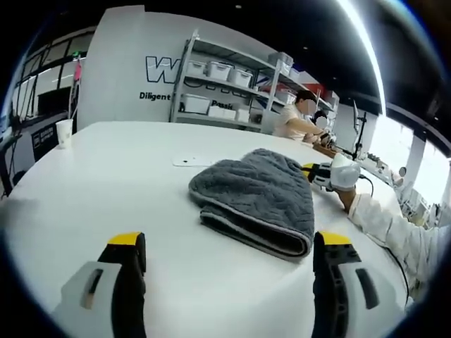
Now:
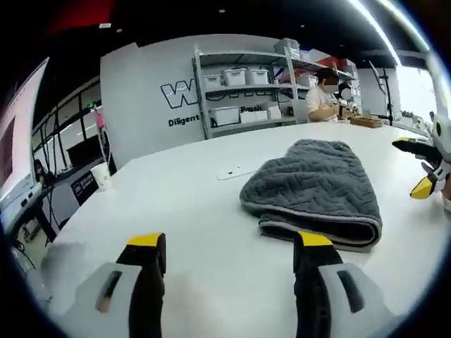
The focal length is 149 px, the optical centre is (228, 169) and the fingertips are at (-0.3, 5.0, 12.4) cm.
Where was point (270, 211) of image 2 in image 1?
[213, 204]
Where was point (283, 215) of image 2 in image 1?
[224, 211]
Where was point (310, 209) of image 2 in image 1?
[248, 212]
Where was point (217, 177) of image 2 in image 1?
[172, 162]
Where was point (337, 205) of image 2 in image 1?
[274, 215]
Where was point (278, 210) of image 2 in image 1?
[220, 205]
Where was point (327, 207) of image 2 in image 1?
[264, 214]
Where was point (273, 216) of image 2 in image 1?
[215, 210]
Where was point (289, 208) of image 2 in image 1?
[230, 206]
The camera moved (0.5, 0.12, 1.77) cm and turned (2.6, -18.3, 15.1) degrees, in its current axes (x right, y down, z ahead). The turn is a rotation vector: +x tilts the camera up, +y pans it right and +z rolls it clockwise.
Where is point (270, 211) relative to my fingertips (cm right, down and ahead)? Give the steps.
Same point in image 1: (213, 204)
Lens distortion: small
With the camera's turn undone = (213, 204) rotated by (-2.6, 18.3, -15.1) degrees = (272, 209)
Disparity in x = 272 - 270 = 2 px, too small to triangulate
Estimated depth ≈ 17.6 cm
Right of the camera ≈ 5.3 cm
Down from the camera ≈ 5.2 cm
Offset = (right, down, depth) - fingertips = (5.3, 5.2, 17.6) - (-0.3, 5.0, 12.4) = (5.6, 0.2, 5.2) cm
Would the fingertips close on that exact spot? no
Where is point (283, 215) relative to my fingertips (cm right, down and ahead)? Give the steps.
Same point in image 1: (224, 211)
Lens distortion: small
With the camera's turn undone = (224, 211) rotated by (-2.6, 18.3, -15.1) degrees = (286, 214)
Disparity in x = 286 - 283 = 3 px, too small to triangulate
Estimated depth ≈ 16.2 cm
Right of the camera ≈ 6.6 cm
Down from the camera ≈ 5.4 cm
Offset = (right, down, depth) - fingertips = (6.6, 5.4, 16.2) - (-0.3, 5.0, 12.4) = (6.9, 0.4, 3.8) cm
Would the fingertips close on that exact spot? no
